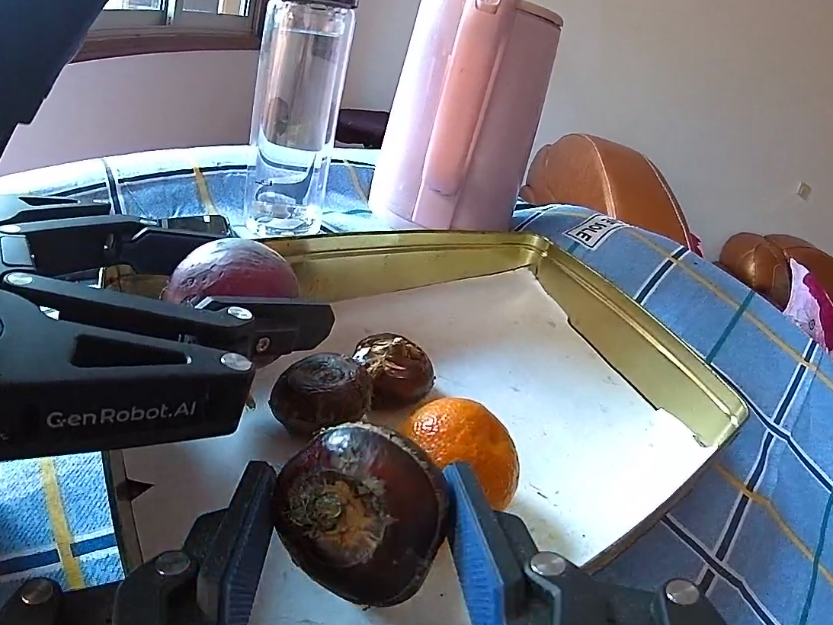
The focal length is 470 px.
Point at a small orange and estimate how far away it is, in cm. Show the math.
Pixel: (449, 427)
Edges: (421, 405), (518, 479)
Apparent span = √((518 − 421)² + (479 − 405)²) = 122 px
Actual span ≈ 4.3 cm
Depth = focal length × actual span / apparent span = 470 × 4.3 / 122 = 16.6 cm
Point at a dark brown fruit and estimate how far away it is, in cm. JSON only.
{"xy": [360, 500], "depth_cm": 9.8}
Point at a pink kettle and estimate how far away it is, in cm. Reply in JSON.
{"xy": [478, 63], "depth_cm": 25.4}
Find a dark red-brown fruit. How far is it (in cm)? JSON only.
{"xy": [398, 366], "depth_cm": 20.4}
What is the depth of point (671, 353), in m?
0.234
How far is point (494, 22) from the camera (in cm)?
23.5
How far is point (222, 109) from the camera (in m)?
1.586
